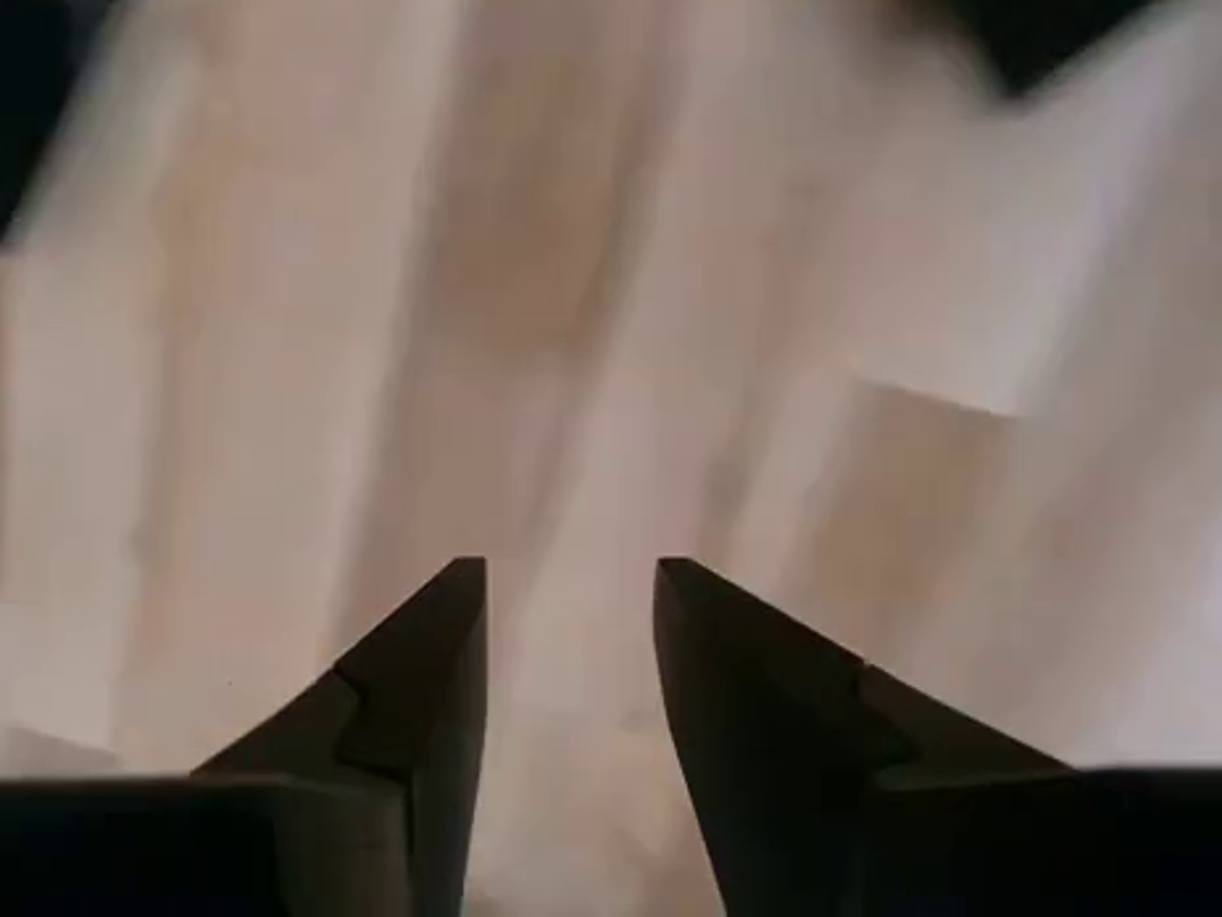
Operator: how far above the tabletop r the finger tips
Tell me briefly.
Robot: The drop is 8.2 cm.
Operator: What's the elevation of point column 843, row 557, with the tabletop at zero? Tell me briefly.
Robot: Its height is 0.0 cm.
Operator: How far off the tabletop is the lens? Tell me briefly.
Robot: It's 17.9 cm up.
